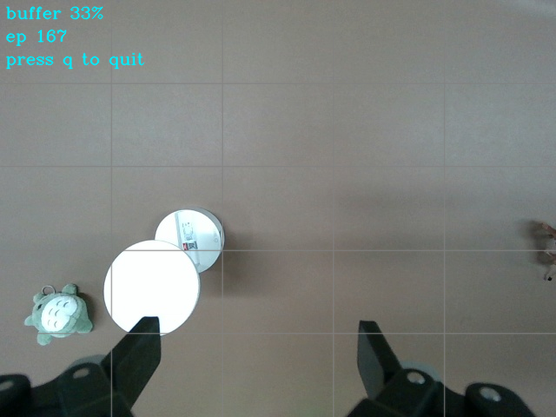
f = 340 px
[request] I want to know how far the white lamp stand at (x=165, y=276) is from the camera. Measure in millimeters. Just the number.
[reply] 422
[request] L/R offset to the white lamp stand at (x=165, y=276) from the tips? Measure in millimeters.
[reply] left: 135
